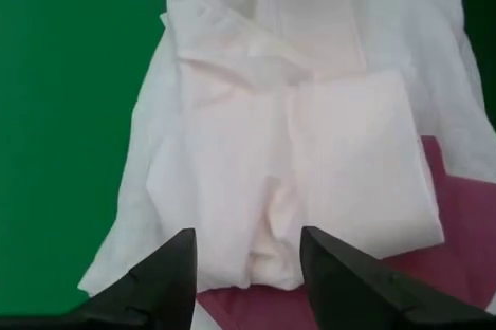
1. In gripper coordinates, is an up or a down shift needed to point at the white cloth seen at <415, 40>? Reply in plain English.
In the gripper's frame, pointing straight at the white cloth seen at <415, 40> requires the gripper to move up.
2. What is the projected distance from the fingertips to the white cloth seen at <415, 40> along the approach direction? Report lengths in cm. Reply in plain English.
The approach depth from the fingertips to the white cloth seen at <415, 40> is about 12.4 cm.
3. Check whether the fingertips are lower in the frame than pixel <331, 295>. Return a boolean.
False.
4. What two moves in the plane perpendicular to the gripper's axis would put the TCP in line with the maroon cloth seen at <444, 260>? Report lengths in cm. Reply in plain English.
Aligning the claw with the maroon cloth seen at <444, 260> in the end effector's frame takes 9.6 cm to the right and 2.9 cm down.
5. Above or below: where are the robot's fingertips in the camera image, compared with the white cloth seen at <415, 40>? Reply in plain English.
The robot's fingertips appear below the white cloth seen at <415, 40> in the camera image.
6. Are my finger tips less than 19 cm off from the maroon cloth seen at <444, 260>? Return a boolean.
true
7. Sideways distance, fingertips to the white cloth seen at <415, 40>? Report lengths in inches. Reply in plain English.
The TCP must translate sideways to align with the white cloth seen at <415, 40>, by 4.3 in to the right.
